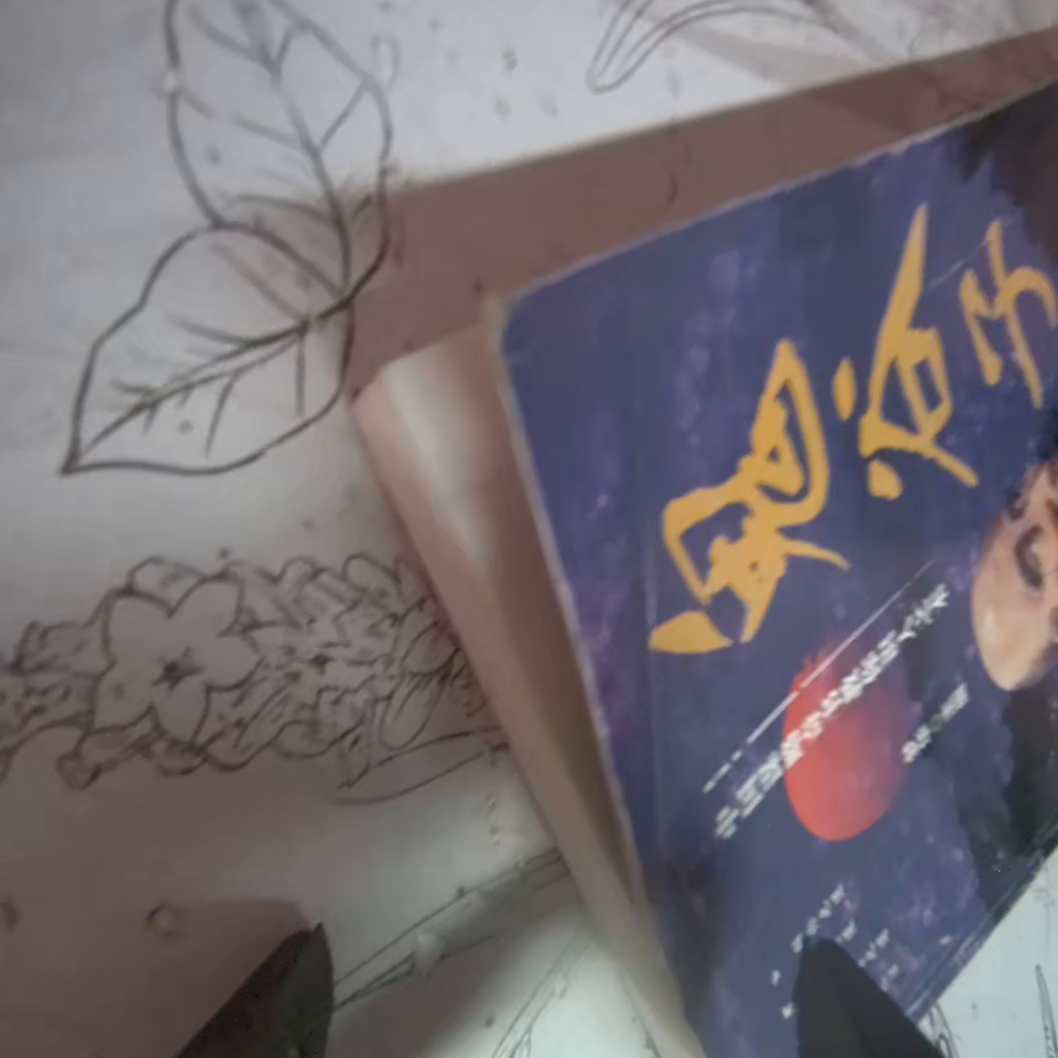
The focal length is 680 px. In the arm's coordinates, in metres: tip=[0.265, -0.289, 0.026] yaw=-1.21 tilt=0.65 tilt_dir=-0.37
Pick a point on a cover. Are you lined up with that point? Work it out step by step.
Cover: pixel (833, 627)
Where the gripper would land, going straight down: (501, 927)
Error right in the image ~ 0.049 m
Error up in the image ~ 0.045 m
Image right, in the arm's axes = (cos(yaw), sin(yaw)) = (cos(-1.21), sin(-1.21)) = (0.353, -0.936)
Image up, in the arm's axes = (-sin(yaw), cos(yaw)) = (0.936, 0.353)
Move = error right * image right + error up * image up = 0.049 * (0.353, -0.936) + 0.045 * (0.936, 0.353) = (0.059, -0.030) m
Goal = tip + move = (0.265, -0.289) + (0.059, -0.030) = (0.324, -0.319) m
Length of the move = sqrt(0.059**2 + (-0.030)**2) = 0.066 m
Lined up (within 0.02 m)? 0.066 >= 0.02, so no
